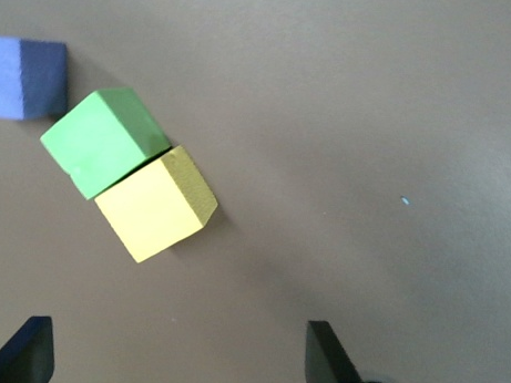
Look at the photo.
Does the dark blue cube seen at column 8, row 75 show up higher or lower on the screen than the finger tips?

higher

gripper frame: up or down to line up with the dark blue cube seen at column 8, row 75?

up

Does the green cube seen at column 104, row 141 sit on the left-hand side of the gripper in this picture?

yep

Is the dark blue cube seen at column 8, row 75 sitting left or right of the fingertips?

left

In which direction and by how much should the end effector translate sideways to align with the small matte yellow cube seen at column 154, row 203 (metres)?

left by 0.028 metres

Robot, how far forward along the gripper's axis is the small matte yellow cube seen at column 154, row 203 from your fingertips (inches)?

6.0 inches

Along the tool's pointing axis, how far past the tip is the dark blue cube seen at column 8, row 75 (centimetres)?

15.9 centimetres

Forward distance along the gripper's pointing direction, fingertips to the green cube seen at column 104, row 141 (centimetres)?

15.1 centimetres

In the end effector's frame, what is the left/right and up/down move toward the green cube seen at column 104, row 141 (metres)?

left by 0.063 metres, up by 0.077 metres

